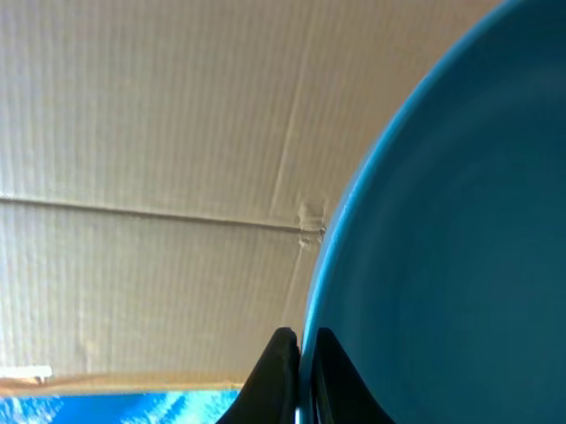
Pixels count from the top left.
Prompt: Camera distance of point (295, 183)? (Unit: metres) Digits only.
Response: 0.368

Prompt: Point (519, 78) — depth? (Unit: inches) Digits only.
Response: 4.5

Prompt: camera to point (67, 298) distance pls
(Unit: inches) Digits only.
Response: 14.6

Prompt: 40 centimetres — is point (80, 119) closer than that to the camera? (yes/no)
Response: yes

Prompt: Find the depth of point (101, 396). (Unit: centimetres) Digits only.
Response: 43.8

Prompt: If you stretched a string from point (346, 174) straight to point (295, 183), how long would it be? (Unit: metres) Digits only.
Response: 0.051

